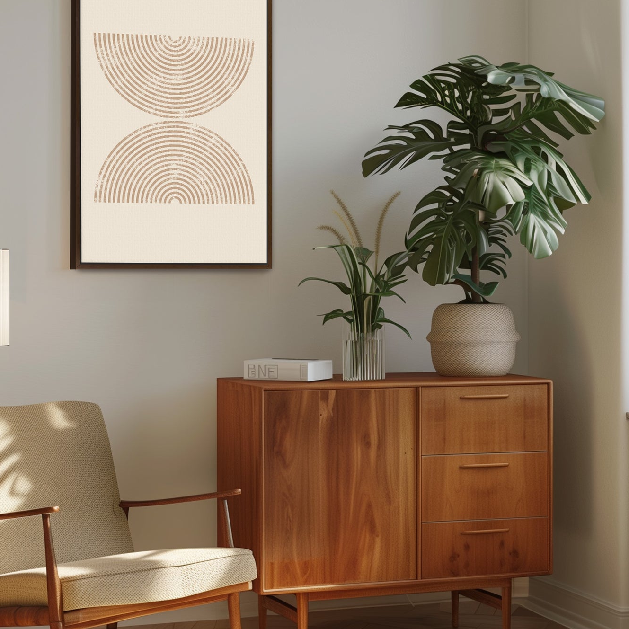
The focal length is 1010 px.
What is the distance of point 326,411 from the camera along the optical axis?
338cm

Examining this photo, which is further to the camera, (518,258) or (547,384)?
(518,258)

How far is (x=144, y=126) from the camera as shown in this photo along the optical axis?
12.7 ft

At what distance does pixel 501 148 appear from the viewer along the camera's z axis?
11.8 feet

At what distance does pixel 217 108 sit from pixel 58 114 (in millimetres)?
607

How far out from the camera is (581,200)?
3563 millimetres

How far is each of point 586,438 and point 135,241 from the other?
187 cm

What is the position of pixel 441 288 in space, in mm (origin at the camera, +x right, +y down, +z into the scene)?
(528, -106, 4194)

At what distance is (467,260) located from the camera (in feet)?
12.5

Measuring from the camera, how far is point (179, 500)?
3390 millimetres

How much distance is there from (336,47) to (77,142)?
111 cm

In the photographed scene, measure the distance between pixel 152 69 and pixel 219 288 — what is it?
2.91ft

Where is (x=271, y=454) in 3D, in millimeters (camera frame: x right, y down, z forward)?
(-141, 459, 3314)

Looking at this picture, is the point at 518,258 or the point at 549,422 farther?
the point at 518,258

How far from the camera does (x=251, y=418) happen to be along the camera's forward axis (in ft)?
11.2

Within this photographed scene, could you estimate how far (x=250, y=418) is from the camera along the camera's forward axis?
342 cm

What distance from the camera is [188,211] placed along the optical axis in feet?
12.8

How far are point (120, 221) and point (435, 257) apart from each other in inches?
47.8

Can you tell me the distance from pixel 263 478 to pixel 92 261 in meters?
1.13

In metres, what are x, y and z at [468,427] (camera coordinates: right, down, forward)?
(0.54, 0.39, 3.52)
